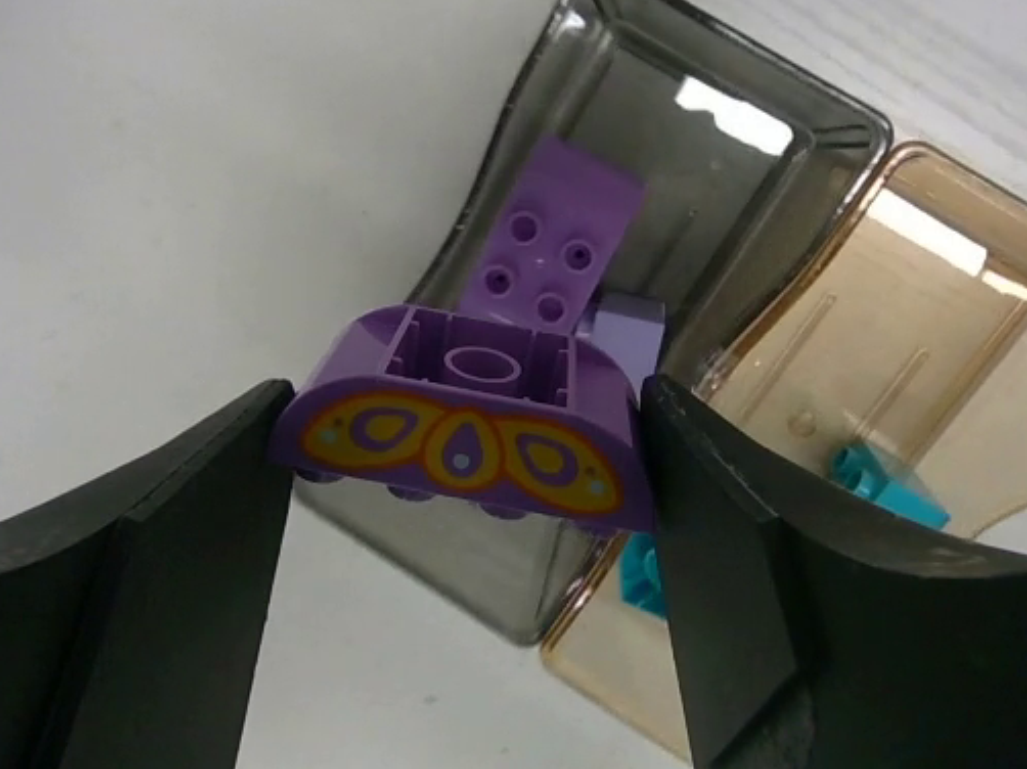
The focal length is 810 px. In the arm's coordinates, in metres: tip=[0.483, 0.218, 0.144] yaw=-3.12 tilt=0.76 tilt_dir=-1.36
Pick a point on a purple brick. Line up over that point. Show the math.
Purple brick: pixel (477, 387)
Where the gripper would land: (468, 394)
Error right in the image ≈ 0.005 m
Error up in the image ≈ 0.006 m
Image right, in the arm's axes = (cos(yaw), sin(yaw)) = (cos(-3.12), sin(-3.12)) = (-1.000, -0.022)
Image up, in the arm's axes = (-sin(yaw), cos(yaw)) = (0.022, -1.000)
Move = error right × image right + error up × image up = 0.005 × (-1.000, -0.022) + 0.006 × (0.022, -1.000) = (-0.005, -0.006) m
Target = tip + move = (0.483, 0.218) + (-0.005, -0.006) = (0.478, 0.212) m
Length of the move = √((-0.005)² + (-0.006)²) = 0.008 m
Lined up before the move (within 0.02 m)? 0.008 < 0.02, so yes
